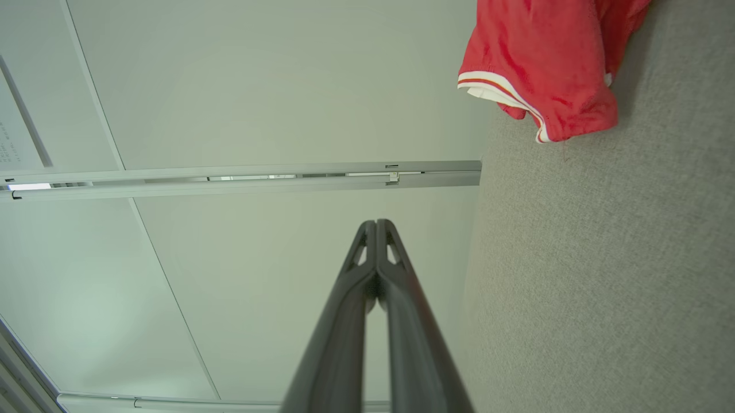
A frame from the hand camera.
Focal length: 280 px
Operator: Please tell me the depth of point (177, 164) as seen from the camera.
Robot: 20.6 inches.
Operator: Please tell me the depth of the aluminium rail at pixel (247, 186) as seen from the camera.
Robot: 21.3 inches.
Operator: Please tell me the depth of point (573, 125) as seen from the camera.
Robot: 6.5 inches.
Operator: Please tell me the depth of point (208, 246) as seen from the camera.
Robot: 23.5 inches.
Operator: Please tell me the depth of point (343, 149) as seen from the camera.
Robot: 20.3 inches.
